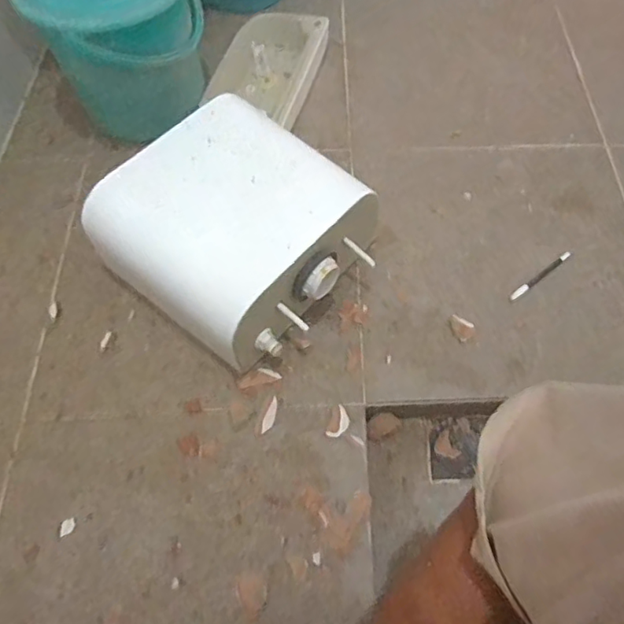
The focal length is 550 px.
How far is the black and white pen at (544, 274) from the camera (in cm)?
92.7
